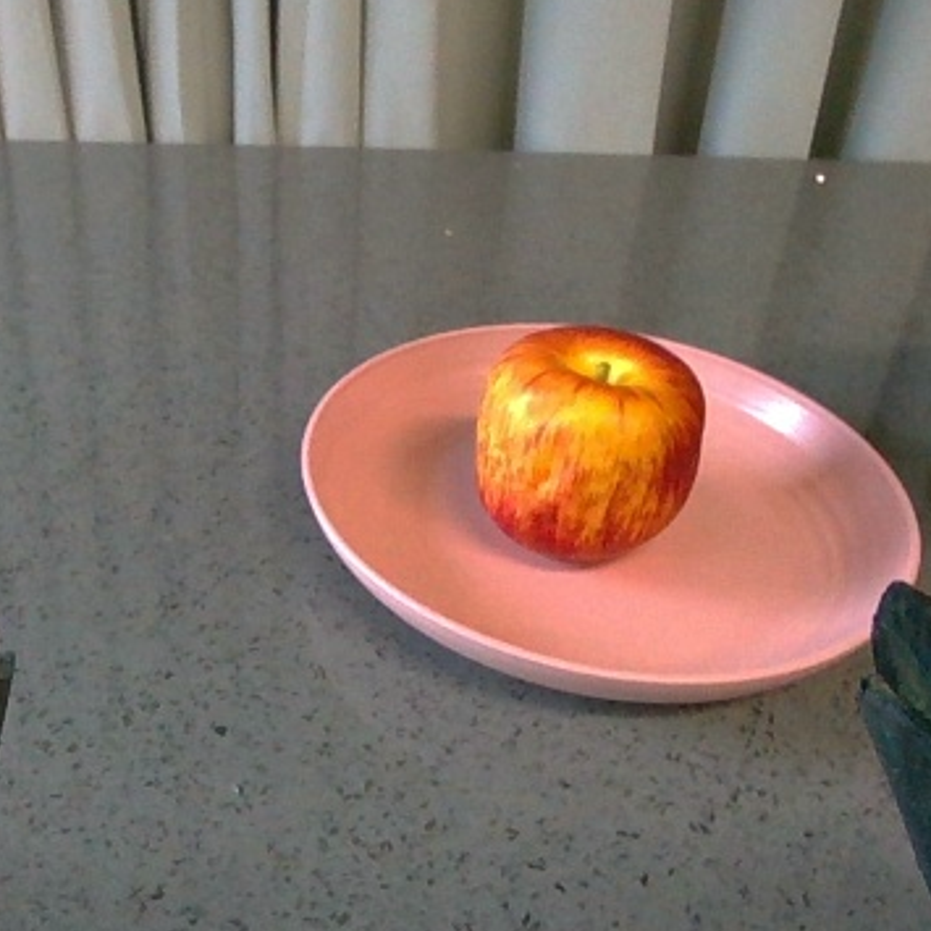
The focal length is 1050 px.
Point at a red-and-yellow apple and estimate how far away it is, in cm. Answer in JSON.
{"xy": [591, 436], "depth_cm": 29.8}
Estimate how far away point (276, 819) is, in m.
0.26
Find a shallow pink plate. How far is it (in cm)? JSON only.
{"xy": [795, 575], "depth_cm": 33.0}
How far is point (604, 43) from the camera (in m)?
0.68
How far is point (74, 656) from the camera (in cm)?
30.4
